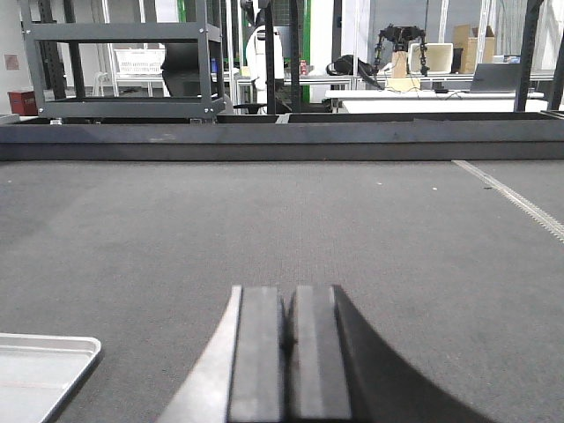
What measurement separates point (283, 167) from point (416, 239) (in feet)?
1.314

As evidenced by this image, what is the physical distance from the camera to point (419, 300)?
1.371ft

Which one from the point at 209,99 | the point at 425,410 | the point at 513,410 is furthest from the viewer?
the point at 209,99

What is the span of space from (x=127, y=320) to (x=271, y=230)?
0.238 metres

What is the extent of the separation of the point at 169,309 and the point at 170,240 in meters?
0.164

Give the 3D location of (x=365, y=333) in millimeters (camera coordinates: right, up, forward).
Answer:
(17, -29, 91)

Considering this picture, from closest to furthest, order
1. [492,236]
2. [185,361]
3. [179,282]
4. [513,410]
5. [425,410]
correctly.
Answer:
1. [425,410]
2. [513,410]
3. [185,361]
4. [179,282]
5. [492,236]

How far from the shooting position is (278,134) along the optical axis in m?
0.929

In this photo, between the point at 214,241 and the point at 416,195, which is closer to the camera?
the point at 214,241

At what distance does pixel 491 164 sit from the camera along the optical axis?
0.876 meters

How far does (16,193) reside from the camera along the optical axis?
76.1cm

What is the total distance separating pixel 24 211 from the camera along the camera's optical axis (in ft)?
2.215

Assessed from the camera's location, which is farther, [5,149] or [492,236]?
[5,149]

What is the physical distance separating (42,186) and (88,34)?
3.189ft

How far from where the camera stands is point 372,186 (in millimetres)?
756

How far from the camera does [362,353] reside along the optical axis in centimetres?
8.3

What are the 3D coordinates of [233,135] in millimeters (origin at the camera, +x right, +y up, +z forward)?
(-105, 132, 939)

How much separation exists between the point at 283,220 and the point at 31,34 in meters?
1.441

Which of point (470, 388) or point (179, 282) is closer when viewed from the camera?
point (470, 388)

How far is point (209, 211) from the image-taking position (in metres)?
0.666

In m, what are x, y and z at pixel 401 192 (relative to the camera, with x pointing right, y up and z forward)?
(0.198, 0.006, 0.721)

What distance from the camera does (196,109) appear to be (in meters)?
1.625

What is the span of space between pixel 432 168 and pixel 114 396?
0.715m
